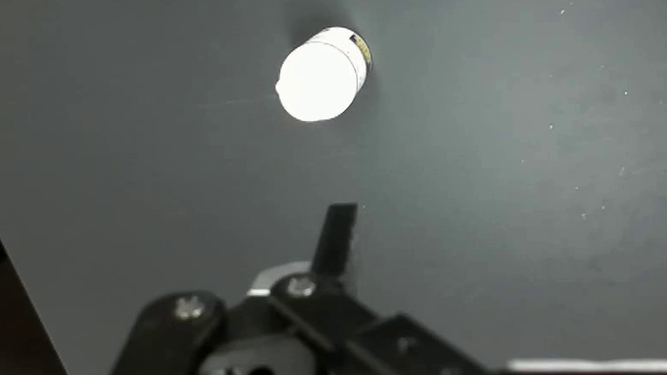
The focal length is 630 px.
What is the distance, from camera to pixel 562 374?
0.095 m

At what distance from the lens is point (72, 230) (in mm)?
661

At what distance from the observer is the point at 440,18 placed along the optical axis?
49.4cm

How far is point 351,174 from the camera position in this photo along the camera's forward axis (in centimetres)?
56.9

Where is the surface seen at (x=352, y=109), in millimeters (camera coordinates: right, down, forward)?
(17, -68, 543)

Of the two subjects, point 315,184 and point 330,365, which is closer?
point 330,365

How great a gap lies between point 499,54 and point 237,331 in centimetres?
43.0

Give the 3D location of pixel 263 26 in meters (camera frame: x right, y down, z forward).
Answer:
(-0.058, -0.135, 0.530)

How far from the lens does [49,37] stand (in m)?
0.576

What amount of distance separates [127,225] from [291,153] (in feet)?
0.619

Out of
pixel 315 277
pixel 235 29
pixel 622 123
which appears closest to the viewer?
pixel 315 277

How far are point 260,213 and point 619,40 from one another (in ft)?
1.162

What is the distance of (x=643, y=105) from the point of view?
485 mm

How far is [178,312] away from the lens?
11.0 centimetres

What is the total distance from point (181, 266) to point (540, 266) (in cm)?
35.0

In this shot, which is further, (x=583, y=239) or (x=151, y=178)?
(x=151, y=178)

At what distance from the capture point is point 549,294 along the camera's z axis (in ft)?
1.886

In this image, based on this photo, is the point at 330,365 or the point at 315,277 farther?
the point at 315,277

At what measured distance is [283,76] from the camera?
46.2 cm

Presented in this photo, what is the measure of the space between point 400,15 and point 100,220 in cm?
36.0

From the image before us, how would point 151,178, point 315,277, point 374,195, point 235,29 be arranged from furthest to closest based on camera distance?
point 151,178 > point 374,195 > point 235,29 > point 315,277

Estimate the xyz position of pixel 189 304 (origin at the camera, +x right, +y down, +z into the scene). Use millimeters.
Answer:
(-24, 20, 112)

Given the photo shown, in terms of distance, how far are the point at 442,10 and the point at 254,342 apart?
0.424m
